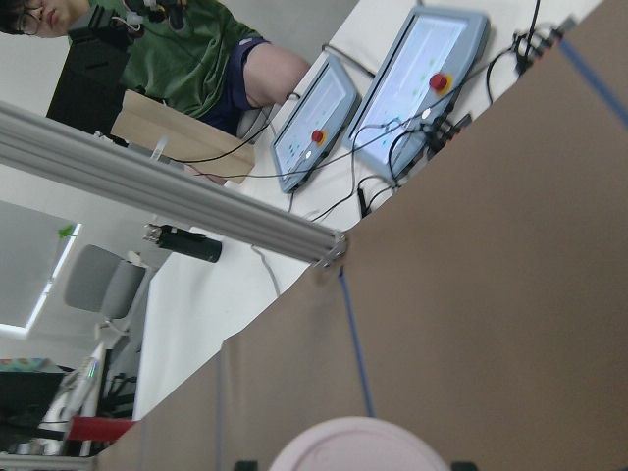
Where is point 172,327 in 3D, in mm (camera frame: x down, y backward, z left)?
(314, -1527, 481)

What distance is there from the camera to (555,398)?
0.403 m

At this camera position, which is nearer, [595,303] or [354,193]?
[595,303]

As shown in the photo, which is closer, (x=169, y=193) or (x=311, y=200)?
(x=169, y=193)

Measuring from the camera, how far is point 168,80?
5.100ft

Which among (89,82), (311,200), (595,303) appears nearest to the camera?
(595,303)

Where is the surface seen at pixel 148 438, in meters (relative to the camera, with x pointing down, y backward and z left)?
(0.506, -1.123, 0.413)

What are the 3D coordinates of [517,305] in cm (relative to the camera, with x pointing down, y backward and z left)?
(7.2, -45.7, -20.4)

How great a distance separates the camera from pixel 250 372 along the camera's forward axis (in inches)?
32.78

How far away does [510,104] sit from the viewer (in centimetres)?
53.4

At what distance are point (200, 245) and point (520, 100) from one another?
102.7 centimetres

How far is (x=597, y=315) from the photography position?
39.5 centimetres

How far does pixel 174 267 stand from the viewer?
1708 mm

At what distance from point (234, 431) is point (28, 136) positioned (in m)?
0.591

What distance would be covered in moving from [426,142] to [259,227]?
0.313 m

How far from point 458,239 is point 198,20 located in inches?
51.26

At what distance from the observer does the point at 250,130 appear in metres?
1.581

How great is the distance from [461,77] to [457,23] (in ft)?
0.369

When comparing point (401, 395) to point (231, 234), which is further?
point (231, 234)

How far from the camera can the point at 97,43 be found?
3.427 feet

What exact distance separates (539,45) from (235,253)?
3.045 ft

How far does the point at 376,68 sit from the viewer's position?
0.980 metres

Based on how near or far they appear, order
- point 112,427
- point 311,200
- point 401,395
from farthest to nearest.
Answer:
point 112,427 > point 311,200 > point 401,395
